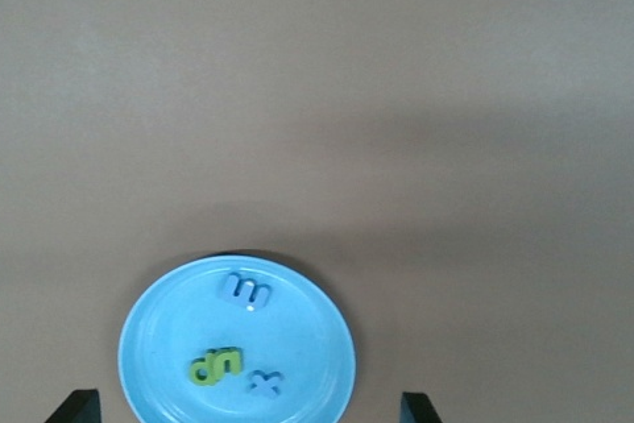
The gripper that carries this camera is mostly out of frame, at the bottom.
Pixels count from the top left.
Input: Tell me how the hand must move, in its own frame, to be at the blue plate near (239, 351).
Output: 28 millimetres left / 69 millimetres down / 277 millimetres forward
